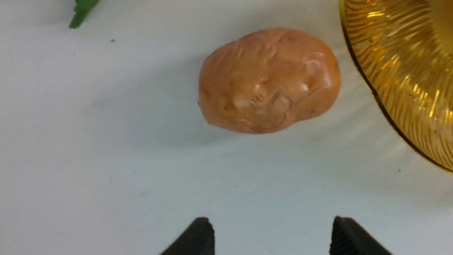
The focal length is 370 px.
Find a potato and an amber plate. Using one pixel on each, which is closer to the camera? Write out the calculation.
Potato: pixel (271, 75), depth ≈ 22.5 cm
Amber plate: pixel (436, 49), depth ≈ 27.4 cm
Depths: 22.5 < 27.4
Closer: potato
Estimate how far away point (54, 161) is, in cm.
29.2
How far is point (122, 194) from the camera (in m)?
0.290
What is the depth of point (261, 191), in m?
0.285
